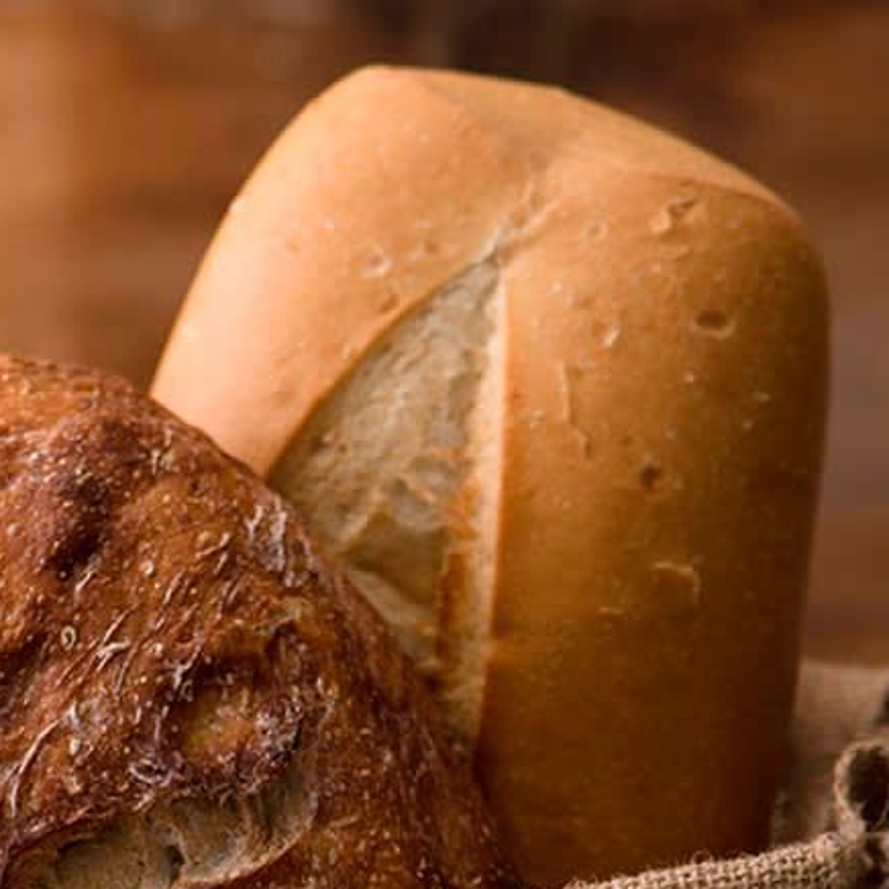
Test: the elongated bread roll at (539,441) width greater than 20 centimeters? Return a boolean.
false
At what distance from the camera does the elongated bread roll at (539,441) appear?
84.5 centimeters
